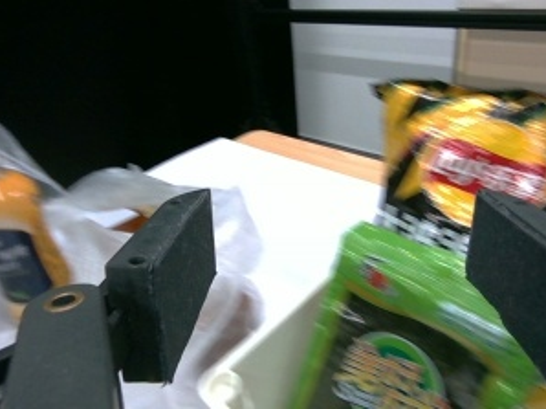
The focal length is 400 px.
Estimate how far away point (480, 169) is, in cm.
20.7
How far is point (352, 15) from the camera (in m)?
1.21
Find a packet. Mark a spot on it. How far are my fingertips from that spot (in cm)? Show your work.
Where the fingertips would meet: at (338, 219), depth: about 11.2 cm
Packet: at (414, 349), depth: about 19.7 cm
Forward = object depth - fingertip depth = 19.7 - 11.2 = 8.5 cm
Right of the fingertips: about 4.5 cm
Down from the fingertips: about 7.1 cm
Distance = sqrt(forward^2 + right^2 + down^2) = sqrt(8.5^2 + 4.5^2 + 7.1^2) = 12.0 cm
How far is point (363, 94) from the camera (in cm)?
161.9
